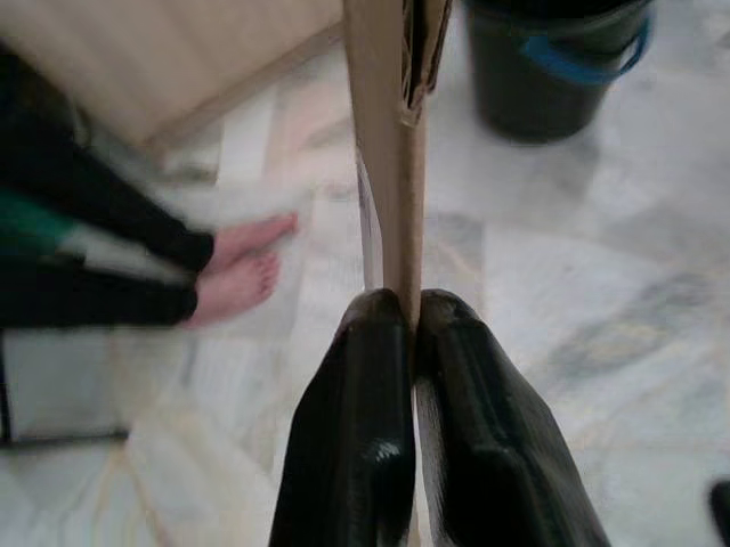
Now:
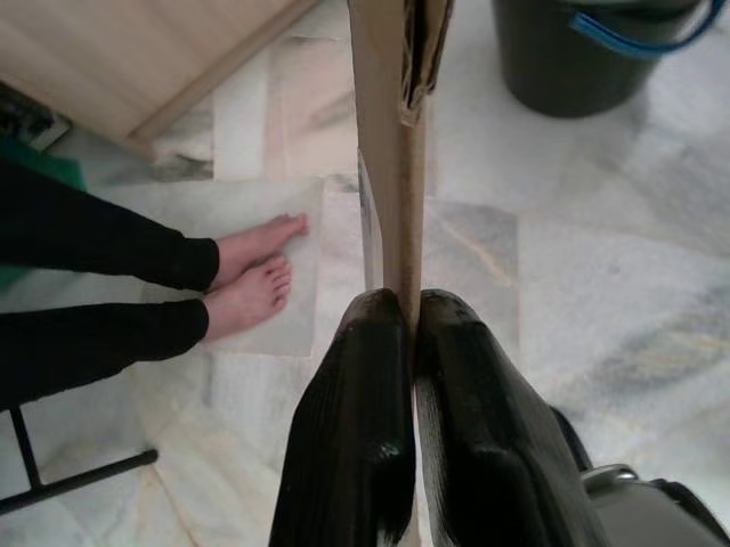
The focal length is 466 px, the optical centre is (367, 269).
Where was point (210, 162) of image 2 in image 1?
[214, 172]
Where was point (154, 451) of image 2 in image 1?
[125, 432]
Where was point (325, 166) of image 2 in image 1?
[318, 178]
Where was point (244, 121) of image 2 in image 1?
[249, 138]
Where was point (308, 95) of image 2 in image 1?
[308, 119]
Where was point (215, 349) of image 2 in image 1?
[199, 333]
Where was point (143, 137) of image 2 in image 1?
[157, 145]
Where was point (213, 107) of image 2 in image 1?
[223, 128]
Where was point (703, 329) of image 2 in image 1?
[644, 321]
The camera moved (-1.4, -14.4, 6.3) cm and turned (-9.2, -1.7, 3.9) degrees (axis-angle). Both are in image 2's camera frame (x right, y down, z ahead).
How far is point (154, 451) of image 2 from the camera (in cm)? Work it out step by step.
Match in image 1: (125, 432)
Lens distortion: small
Corrected for the turn = (125, 432) rotated by (9.2, 1.7, -3.9) degrees = (161, 365)
Parallax in y = 365 - 451 = -86 px
Pixels from centre = 365 - 269 = 96 px
Depth = (focal length · move down - pixels from centre · move ahead) / parallax = (466 · (-14.4) - 96 · 6.3) / (-86) = (-6710.4 - 604.8) / (-86) = -7315.2 / (-86) = 85.1 cm
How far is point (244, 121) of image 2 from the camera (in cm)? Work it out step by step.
Match in image 1: (249, 138)
Lens distortion: small
Corrected for the turn = (249, 138) rotated by (9.2, 1.7, -3.9) degrees = (245, 63)
Parallax in y = 63 - 121 = -58 px
Pixels from centre = 63 - 269 = -206 px
Depth = (focal length · move down - pixels from centre · move ahead) / parallax = (466 · (-14.4) - (-206) · 6.3) / (-58) = (-6710.4 - (-1297.8)) / (-58) = -5412.6 / (-58) = 93.3 cm
